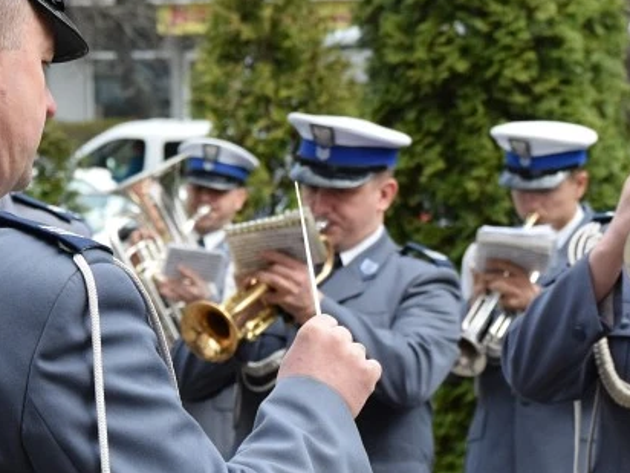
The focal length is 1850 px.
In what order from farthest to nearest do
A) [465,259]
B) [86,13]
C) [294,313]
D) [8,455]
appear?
1. [86,13]
2. [465,259]
3. [294,313]
4. [8,455]

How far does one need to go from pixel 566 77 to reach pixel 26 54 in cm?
540

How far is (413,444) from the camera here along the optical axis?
541 centimetres

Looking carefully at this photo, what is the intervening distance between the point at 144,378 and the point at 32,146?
380 mm

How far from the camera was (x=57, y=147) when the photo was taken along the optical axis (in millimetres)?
10027

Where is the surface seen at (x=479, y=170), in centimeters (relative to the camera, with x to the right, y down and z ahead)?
(67, -27, 750)

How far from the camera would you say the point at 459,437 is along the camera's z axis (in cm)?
761

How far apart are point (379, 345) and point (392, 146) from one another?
0.80 meters

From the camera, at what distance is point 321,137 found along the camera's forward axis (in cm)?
561

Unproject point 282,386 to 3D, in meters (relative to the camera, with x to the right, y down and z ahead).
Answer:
(-0.04, 0.20, 2.53)

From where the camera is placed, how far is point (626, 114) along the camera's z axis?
337 inches

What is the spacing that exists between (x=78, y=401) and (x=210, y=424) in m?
5.04

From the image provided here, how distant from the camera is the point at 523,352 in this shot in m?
4.14

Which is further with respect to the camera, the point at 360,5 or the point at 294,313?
the point at 360,5

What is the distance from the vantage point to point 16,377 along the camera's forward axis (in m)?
2.25

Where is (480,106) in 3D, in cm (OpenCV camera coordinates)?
(68, -53, 757)

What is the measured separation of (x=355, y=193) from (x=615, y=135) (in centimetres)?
239

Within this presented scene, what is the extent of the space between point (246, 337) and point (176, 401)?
2999 millimetres

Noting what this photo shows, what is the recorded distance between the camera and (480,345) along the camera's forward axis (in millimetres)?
6165

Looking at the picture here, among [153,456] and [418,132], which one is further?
[418,132]

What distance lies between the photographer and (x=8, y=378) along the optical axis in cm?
225

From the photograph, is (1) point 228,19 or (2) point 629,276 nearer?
(2) point 629,276

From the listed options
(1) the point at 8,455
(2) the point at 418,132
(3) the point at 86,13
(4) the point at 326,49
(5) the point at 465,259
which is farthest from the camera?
(3) the point at 86,13
